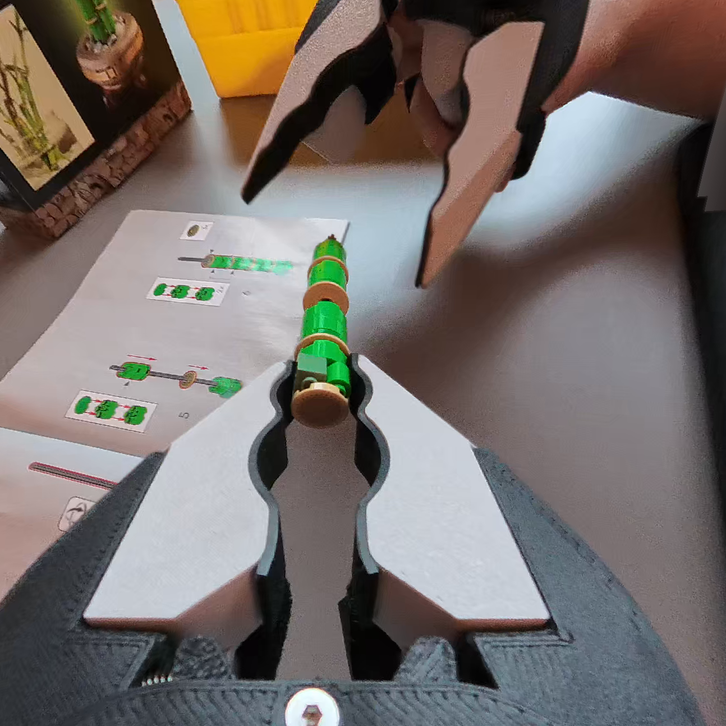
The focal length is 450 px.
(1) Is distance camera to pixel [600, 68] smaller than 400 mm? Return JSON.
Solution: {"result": true}
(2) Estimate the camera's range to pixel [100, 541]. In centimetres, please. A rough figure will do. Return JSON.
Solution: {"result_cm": 7}
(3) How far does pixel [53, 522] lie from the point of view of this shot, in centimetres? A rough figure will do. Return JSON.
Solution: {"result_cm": 19}
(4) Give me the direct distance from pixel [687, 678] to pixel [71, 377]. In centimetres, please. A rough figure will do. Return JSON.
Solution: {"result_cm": 32}
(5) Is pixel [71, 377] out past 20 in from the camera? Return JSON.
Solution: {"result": false}
